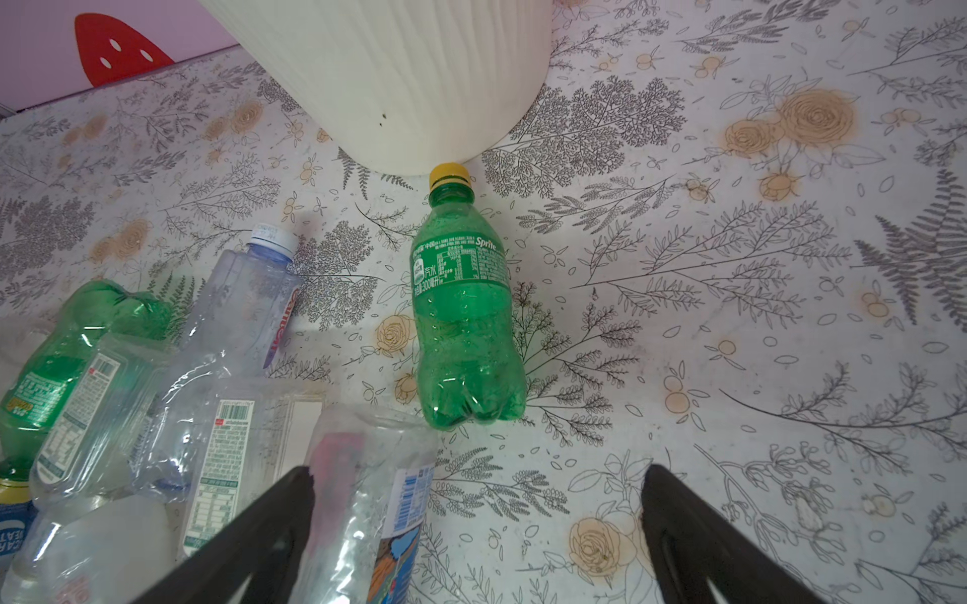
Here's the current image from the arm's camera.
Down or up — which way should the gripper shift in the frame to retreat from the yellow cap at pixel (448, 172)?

Down

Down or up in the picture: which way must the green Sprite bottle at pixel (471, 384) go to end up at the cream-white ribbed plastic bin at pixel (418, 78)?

Up

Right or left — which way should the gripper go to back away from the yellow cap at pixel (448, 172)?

Right

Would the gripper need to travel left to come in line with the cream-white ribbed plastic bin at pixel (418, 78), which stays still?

Yes

